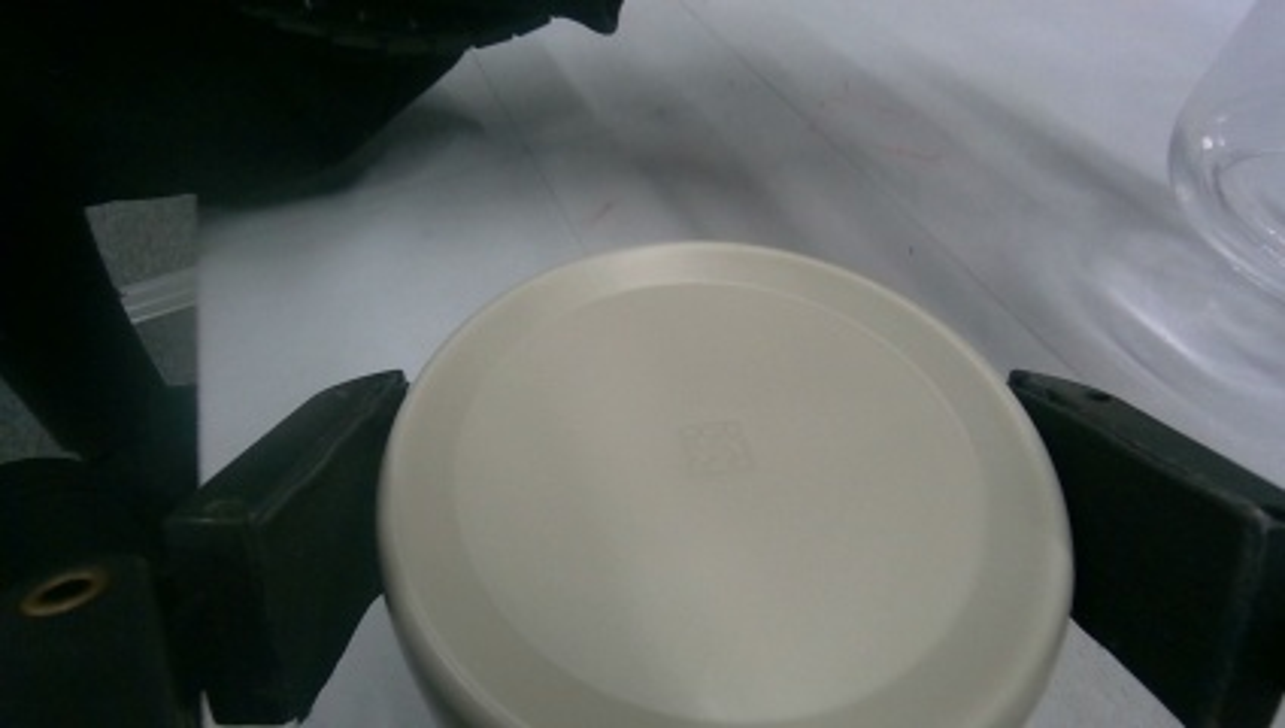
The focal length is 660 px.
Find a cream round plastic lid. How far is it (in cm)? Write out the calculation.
Location: (725, 486)
Edges: (383, 485), (1056, 485)
Span in pixels = 1056 - 383 = 673 px
Actual span ≈ 7.5 cm
Distance = focal length × actual span / span in pixels = 660 × 7.5 / 673 = 7.4 cm
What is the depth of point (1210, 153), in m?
0.207
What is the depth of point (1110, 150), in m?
0.210
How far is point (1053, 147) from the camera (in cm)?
21.2
